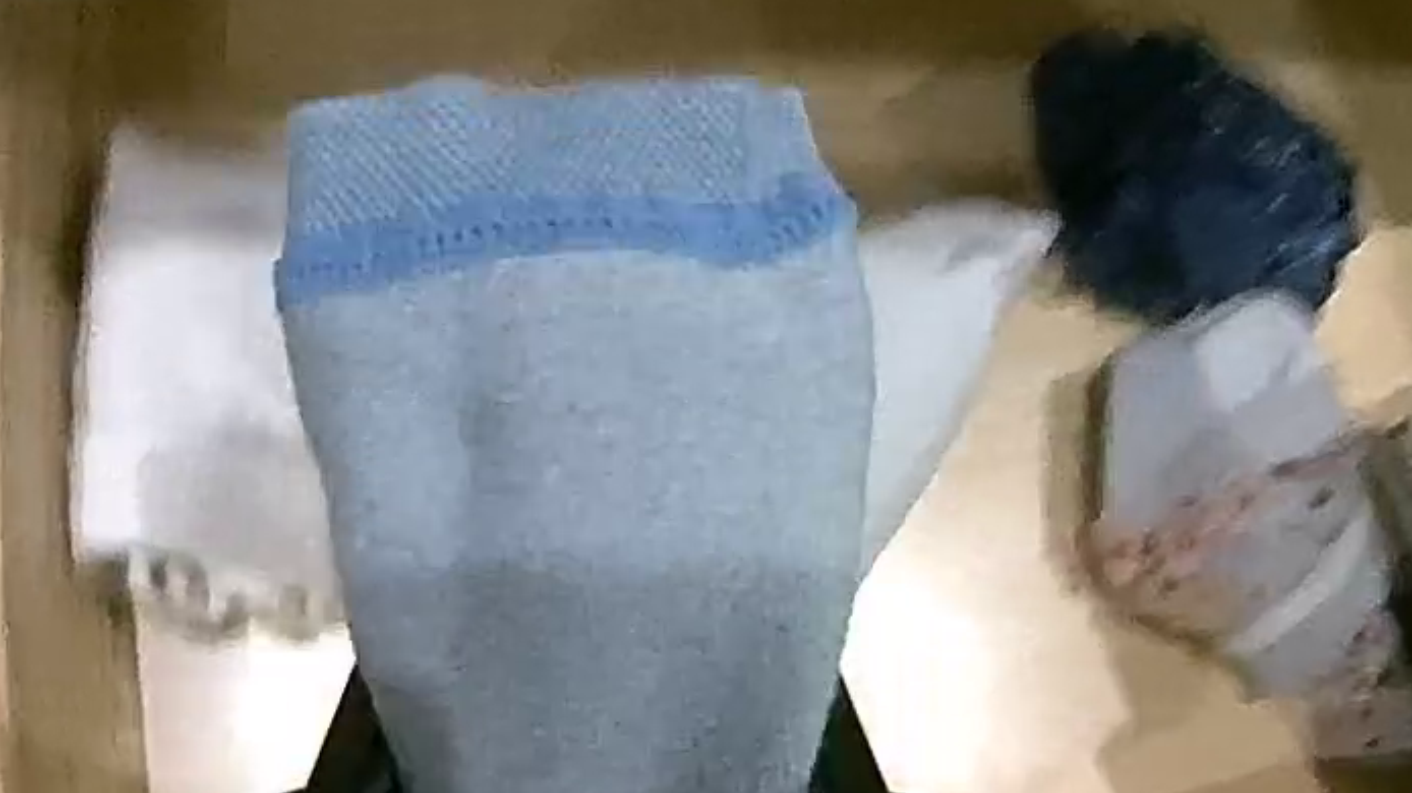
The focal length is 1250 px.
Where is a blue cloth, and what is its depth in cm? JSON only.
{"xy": [572, 328], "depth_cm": 8.7}
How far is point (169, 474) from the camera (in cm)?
21.5
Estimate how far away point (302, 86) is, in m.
0.299
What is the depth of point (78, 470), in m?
0.215
